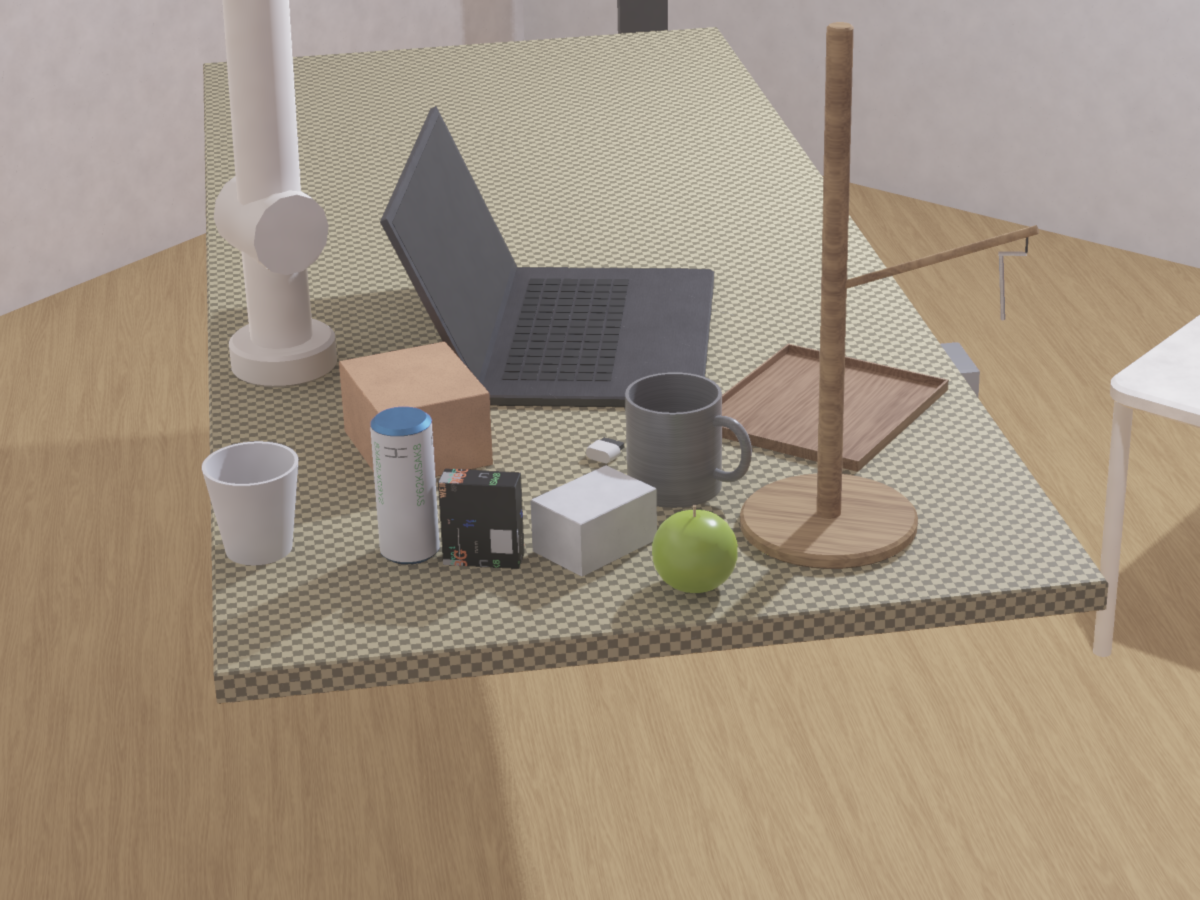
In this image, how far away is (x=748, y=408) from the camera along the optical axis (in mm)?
2307

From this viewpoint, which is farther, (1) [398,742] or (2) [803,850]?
(1) [398,742]

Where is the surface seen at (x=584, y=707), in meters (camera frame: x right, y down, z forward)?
(-0.023, 0.387, 3.478)

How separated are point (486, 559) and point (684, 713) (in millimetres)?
1467

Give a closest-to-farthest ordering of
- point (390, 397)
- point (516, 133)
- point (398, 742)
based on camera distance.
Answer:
point (390, 397) < point (516, 133) < point (398, 742)

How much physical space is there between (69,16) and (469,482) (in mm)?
3081

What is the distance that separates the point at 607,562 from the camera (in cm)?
204.1

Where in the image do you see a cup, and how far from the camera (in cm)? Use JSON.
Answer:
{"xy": [253, 499], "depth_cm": 201.5}

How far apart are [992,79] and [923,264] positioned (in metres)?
3.247

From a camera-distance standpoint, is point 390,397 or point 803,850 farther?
point 803,850

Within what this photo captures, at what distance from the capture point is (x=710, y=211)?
2.797 meters

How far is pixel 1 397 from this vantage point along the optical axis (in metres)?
4.496

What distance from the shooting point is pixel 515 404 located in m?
2.329

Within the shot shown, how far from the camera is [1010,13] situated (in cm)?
498.6

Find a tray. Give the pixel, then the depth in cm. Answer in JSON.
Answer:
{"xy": [793, 405], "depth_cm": 231.0}

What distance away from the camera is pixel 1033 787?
3268 mm

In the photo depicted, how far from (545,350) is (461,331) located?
114mm

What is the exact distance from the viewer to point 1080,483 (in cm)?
407.3

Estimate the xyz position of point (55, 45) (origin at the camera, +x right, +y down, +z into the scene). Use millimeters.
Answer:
(-1122, -834, 4772)
